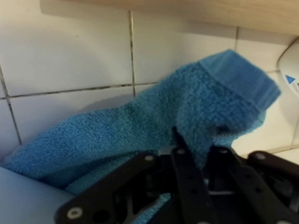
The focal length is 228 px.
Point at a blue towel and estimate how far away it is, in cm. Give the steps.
Position in the image: (121, 130)
Endpoints: (45, 183), (273, 81)
Span in pixels = sqrt((273 - 45)**2 + (183 - 81)**2) = 250 px
True span ~ 20.8 cm
Distance from the camera = focal length * true span / span in pixels = 228 * 20.8 / 250 = 19.0 cm
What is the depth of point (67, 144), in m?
0.206
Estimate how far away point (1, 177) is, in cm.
18.3
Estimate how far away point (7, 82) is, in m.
0.195
